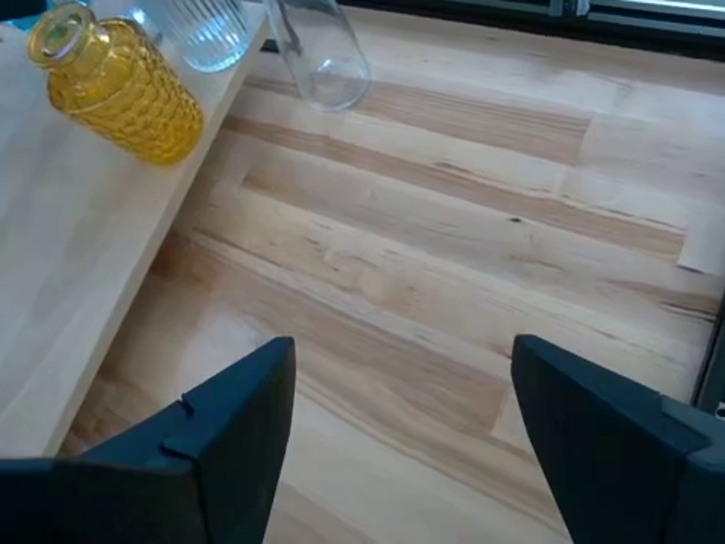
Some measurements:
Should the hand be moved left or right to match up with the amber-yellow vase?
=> left
